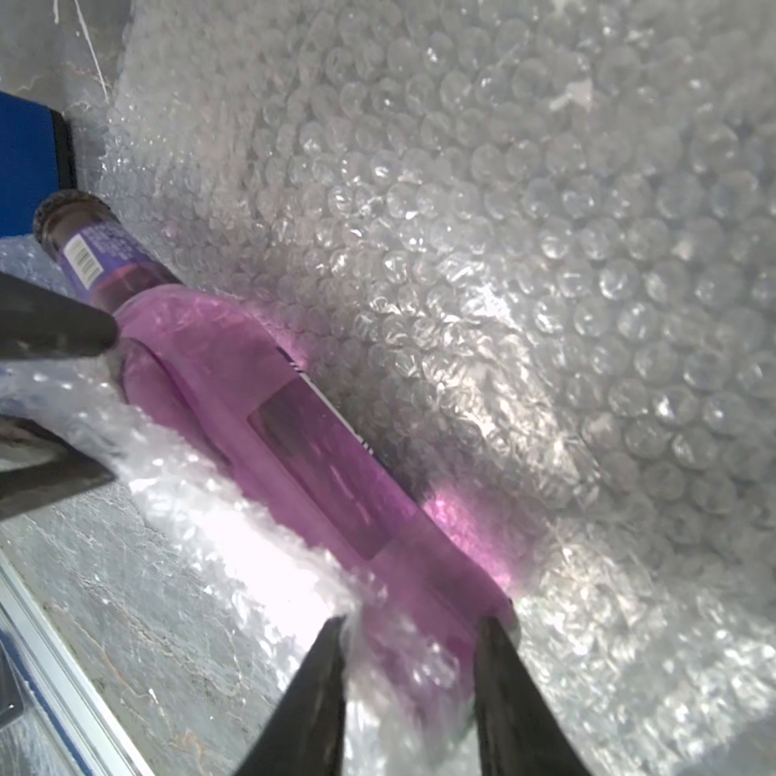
**Question:** Determine the left-right offset of the bubble wrap at (625, 269) from the fingertips. Report lengths in cm. Just the number. Count right as positive.
**Answer:** 5.2

**Question:** Which vertical adjustment, up or down in the camera picture, aims the jaws straight at the bubble wrap at (625, 269)?
**Answer:** up

**Question:** How much more forward travel do the fingers need to be level with the bubble wrap at (625, 269)? Report lengths in cm. Just the number.
**Answer:** 5.0

**Question:** distance from fingertips to the wine bottle at (289, 429)? Report lengths in cm. Just the number.
**Answer:** 6.7

